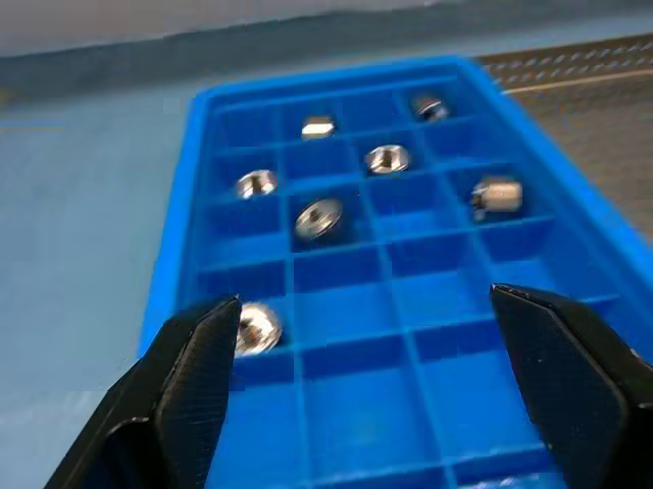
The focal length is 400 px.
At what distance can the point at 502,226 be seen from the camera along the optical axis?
243 mm

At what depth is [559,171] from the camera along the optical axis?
237 millimetres

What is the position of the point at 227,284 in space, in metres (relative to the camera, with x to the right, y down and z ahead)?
(-0.058, 0.021, 0.235)

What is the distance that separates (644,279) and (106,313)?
0.298 meters

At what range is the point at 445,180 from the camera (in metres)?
0.274

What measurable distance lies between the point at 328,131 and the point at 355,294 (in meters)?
0.148

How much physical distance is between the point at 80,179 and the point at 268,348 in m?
0.273

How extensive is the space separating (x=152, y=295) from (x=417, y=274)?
5.96 inches

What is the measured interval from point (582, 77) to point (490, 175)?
24.2cm

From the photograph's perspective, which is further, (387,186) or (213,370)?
(387,186)

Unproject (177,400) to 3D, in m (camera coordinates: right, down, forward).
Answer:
(-0.025, 0.025, 0.066)

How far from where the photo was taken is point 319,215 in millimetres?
256

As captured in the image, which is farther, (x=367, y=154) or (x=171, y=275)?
(x=367, y=154)

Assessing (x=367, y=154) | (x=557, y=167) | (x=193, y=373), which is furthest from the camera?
(x=367, y=154)

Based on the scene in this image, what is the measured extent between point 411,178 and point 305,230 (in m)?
0.083

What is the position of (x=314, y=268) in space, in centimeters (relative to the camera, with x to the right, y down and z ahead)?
(-0.7, 1.2, 23.9)

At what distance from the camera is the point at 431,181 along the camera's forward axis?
0.279m

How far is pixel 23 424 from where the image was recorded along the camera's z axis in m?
0.213

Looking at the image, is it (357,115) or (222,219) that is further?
(357,115)

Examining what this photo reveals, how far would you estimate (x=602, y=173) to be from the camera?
30.8cm

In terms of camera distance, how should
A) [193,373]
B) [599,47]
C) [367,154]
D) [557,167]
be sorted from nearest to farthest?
[193,373] → [557,167] → [367,154] → [599,47]

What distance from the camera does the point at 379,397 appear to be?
0.660 feet

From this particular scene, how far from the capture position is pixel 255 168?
302 millimetres
